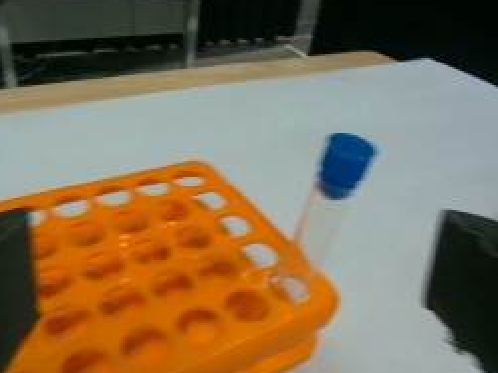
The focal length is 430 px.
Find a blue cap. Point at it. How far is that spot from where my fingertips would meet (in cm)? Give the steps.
Where the fingertips would meet: pixel (227, 241), depth ≈ 11.4 cm
Blue cap: pixel (350, 153), depth ≈ 14.0 cm
Ahead = object depth - fingertip depth = 14.0 - 11.4 = 2.6 cm
Right of the fingertips ≈ 4.2 cm
Down from the fingertips ≈ -2.7 cm
Straight-line distance = sqrt(ahead^2 + right^2 + down^2) = sqrt(2.6^2 + 4.2^2 + (-2.7)^2) = 5.6 cm
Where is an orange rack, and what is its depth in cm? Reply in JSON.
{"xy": [171, 328], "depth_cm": 16.4}
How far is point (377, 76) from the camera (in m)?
0.55
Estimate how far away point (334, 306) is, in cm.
18.4
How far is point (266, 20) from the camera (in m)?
2.51
